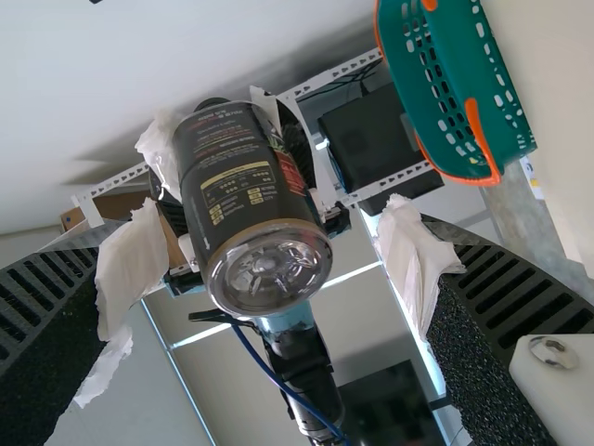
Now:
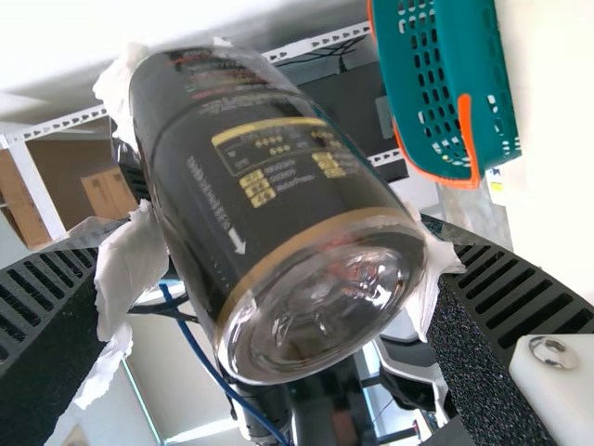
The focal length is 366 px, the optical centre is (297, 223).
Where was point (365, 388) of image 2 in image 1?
[435, 411]
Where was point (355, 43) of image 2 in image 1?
[373, 67]
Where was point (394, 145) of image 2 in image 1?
[423, 156]
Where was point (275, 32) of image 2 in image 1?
[298, 69]
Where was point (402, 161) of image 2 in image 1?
[434, 170]
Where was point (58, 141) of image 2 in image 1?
[121, 194]
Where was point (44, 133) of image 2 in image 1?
[106, 189]
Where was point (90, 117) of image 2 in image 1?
[143, 170]
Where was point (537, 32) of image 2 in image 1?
[526, 33]
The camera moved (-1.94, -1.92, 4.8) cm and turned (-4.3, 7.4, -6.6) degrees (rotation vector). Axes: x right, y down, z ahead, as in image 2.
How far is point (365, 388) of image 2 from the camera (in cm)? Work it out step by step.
Same point in image 1: (435, 411)
Lens distortion: small
Without the rotation = (435, 411) rotated by (4.3, -7.4, 6.6) degrees = (360, 383)
Disparity in x = 360 - 365 = -5 px, too small to triangulate
Estimated depth ≈ 258.3 cm
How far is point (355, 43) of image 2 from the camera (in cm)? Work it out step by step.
Same point in image 1: (373, 67)
Lens distortion: small
Without the rotation = (373, 67) rotated by (4.3, -7.4, 6.6) degrees = (346, 45)
Disparity in x = 346 - 355 = -9 px, too small to triangulate
Estimated depth ≈ 106.8 cm
